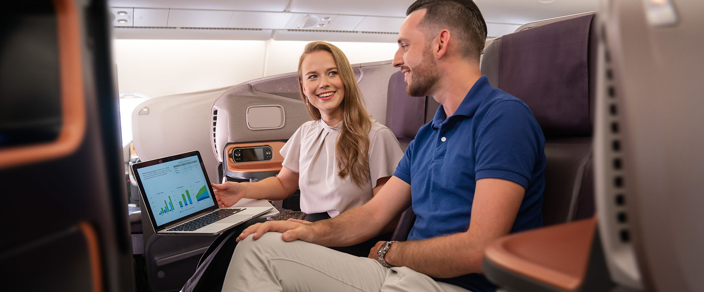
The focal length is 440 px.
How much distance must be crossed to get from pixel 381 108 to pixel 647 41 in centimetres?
210

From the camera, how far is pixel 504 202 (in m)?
0.98

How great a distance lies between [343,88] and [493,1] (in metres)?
3.10

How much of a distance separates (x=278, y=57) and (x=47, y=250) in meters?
6.22

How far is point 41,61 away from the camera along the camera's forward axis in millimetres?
294

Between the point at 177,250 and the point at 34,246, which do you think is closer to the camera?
the point at 34,246

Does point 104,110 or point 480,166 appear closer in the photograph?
point 104,110

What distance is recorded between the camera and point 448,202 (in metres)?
1.17

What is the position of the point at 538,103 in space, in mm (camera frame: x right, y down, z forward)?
(513, -117, 1197)

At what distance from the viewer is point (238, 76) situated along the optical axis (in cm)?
656

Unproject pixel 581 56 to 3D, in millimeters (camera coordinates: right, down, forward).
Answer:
(569, -221, 1075)

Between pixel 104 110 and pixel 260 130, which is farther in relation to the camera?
pixel 260 130

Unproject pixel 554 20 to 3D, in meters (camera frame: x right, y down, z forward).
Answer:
(0.58, -0.36, 1.24)

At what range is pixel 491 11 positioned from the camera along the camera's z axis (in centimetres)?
462

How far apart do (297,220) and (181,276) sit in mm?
1253

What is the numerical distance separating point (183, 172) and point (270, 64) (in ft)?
15.8

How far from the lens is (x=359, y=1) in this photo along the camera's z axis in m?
4.25

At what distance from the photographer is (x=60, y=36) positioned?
11.8 inches

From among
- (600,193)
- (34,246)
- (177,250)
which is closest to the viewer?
(34,246)

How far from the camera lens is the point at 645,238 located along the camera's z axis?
13.4 inches

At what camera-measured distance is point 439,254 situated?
106 cm

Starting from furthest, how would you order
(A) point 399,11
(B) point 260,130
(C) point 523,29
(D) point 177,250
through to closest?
(A) point 399,11 → (B) point 260,130 → (D) point 177,250 → (C) point 523,29

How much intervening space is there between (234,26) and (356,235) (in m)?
3.95
